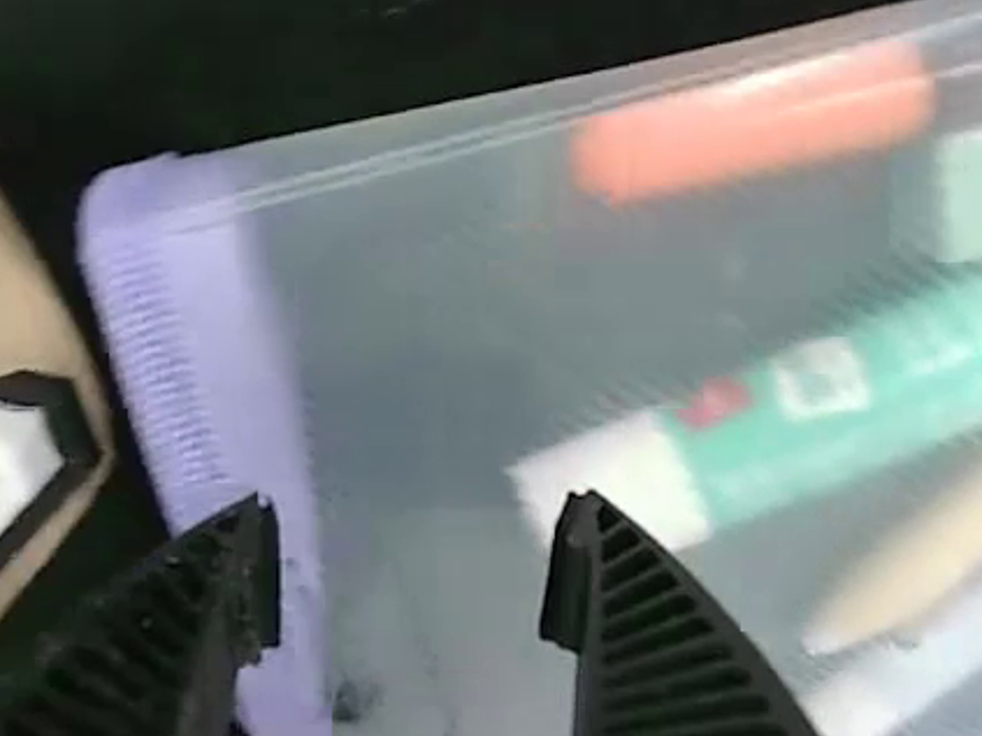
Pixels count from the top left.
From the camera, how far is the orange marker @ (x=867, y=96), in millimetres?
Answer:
143 mm
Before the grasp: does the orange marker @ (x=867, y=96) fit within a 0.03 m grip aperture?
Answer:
yes
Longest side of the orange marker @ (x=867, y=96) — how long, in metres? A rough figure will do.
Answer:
0.05 m
